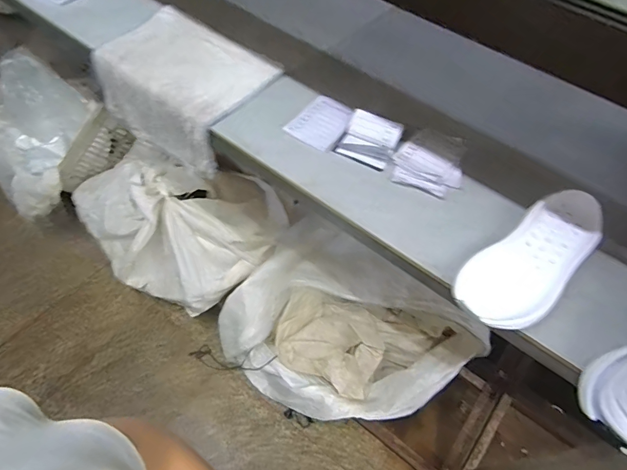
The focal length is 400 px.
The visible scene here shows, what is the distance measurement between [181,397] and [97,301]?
19.58 inches

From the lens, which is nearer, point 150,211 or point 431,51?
point 431,51

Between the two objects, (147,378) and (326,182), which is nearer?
(326,182)

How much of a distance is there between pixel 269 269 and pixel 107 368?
2.238 feet

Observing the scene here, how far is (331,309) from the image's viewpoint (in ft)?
4.108

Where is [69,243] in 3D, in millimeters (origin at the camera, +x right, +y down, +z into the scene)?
(-970, 33, 1584)

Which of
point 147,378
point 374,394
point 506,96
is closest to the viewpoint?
point 506,96

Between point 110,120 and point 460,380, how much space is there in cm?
151.9

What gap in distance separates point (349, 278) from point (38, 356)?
1.104m

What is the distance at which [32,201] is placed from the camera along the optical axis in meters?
1.329

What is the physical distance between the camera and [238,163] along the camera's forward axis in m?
1.345

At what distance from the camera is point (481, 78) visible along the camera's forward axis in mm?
1013

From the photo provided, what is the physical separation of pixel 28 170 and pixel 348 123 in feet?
3.878

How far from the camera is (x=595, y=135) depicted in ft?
3.001

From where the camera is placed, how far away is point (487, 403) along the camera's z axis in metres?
1.242

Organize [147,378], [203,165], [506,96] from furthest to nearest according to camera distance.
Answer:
[147,378], [506,96], [203,165]

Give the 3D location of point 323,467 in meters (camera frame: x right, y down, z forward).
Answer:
(0.032, 0.721, 1.240)

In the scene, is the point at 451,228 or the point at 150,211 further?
the point at 150,211

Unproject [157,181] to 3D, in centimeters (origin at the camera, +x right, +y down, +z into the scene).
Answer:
(-50.5, -17.2, 129.2)

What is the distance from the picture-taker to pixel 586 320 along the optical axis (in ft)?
1.786

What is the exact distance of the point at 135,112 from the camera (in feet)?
2.625

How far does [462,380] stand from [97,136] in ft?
4.994

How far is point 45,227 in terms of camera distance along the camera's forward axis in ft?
5.179
